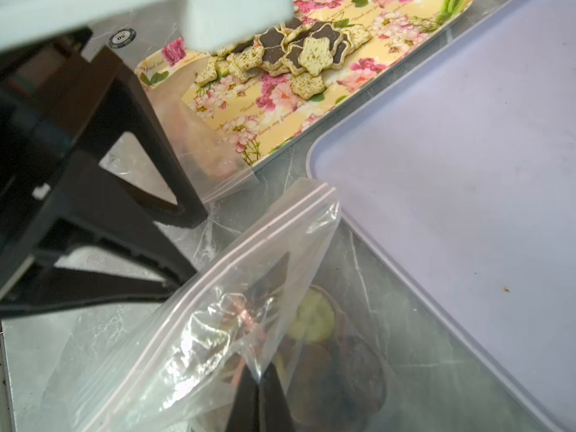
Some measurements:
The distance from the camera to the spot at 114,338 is 19.0 cm.
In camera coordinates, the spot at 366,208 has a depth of 21.2 cm.
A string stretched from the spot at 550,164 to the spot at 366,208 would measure 12.3 cm.
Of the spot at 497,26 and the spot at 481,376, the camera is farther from the spot at 497,26.
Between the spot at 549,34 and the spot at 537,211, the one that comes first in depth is the spot at 537,211.
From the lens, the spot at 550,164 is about 21.2 cm away.
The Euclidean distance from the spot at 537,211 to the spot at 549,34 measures 17.4 cm.
